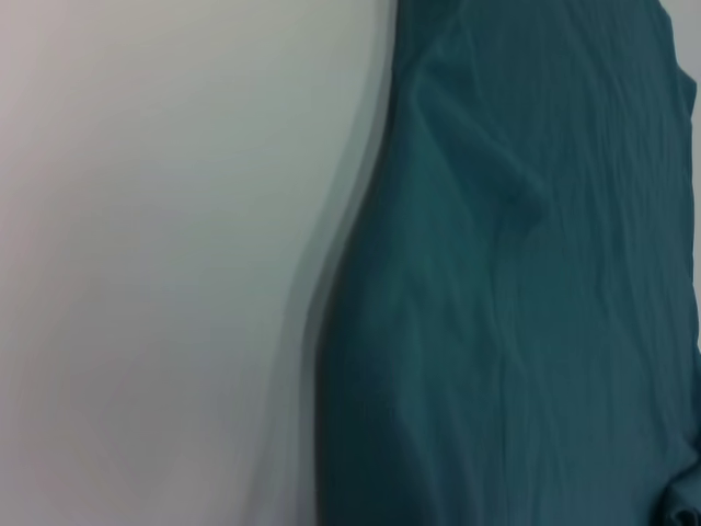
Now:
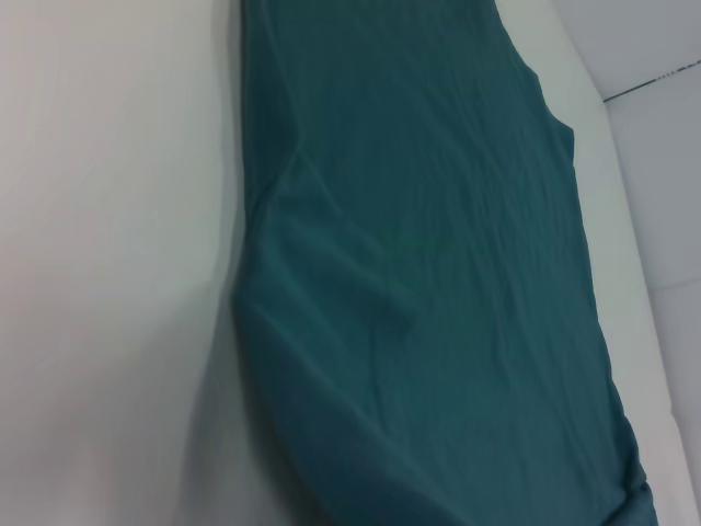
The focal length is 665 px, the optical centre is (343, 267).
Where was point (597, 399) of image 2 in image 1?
[682, 359]
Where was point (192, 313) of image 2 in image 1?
[340, 155]
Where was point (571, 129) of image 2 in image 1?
[694, 83]
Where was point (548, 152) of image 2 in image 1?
[669, 100]
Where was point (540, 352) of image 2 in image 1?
[638, 297]
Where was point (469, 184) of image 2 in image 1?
[596, 108]
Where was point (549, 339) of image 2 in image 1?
[648, 287]
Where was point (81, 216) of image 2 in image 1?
[254, 25]
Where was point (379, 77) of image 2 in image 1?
out of view
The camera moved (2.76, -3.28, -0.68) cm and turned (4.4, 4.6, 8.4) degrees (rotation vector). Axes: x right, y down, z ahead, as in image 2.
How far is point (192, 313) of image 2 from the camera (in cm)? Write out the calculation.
In image 1: (340, 155)
Lens distortion: small
Corrected for the turn = (340, 155) rotated by (-4.4, -4.6, -8.4) degrees = (274, 212)
Disparity in y = 212 - 313 = -101 px
Pixels from centre = 212 - 267 = -55 px
Depth = (focal length * move down - pixels from centre * move ahead) / disparity = (665 * (-3.28) - (-55) * (-0.68)) / (-101) = (-2181.2 - 37.4) / (-101) = -2218.6 / (-101) = 22.0 cm
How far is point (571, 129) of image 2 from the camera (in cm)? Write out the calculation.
In image 1: (694, 83)
Lens distortion: small
Corrected for the turn = (694, 83) rotated by (-4.4, -4.6, -8.4) degrees = (597, 100)
Disparity in y = 100 - 129 = -29 px
Pixels from centre = 100 - 267 = -167 px
Depth = (focal length * move down - pixels from centre * move ahead) / disparity = (665 * (-3.28) - (-167) * (-0.68)) / (-29) = (-2181.2 - 113.56) / (-29) = -2294.76 / (-29) = 79.1 cm
